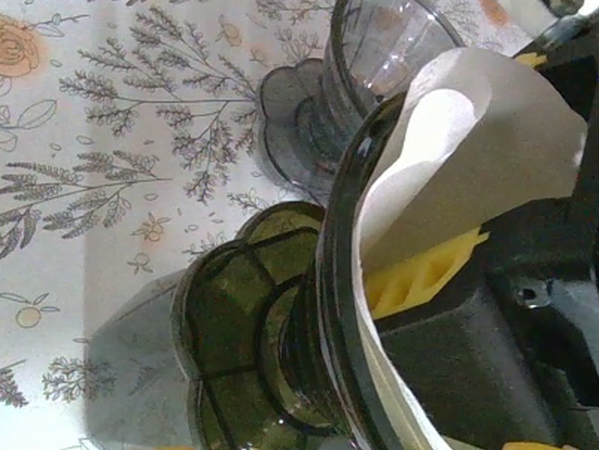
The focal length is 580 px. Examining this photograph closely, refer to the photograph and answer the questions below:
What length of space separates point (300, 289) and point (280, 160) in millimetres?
154

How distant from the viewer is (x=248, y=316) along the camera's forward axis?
16.5 cm

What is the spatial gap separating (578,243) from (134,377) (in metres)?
0.196

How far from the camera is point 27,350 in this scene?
22.3cm

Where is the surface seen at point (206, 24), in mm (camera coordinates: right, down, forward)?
(-50, -108, 325)

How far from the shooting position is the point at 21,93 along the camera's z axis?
0.254m

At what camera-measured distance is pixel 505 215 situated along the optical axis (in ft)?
0.384

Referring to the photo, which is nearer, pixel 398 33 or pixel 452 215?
pixel 452 215

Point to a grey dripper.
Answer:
(356, 57)

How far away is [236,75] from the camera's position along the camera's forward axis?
1.069 ft

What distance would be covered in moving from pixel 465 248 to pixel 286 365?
0.220ft

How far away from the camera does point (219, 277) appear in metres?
0.166

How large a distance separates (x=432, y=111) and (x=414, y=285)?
0.042 metres

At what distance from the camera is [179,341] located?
0.158 meters

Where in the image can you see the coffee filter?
(468,139)

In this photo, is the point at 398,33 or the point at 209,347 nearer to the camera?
the point at 209,347

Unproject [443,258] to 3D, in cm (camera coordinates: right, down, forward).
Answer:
(3.2, 0.8, 12.8)

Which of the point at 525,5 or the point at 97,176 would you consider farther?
the point at 97,176

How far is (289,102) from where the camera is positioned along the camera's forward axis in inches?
12.74

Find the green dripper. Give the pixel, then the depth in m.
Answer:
(252, 355), 0.161 m
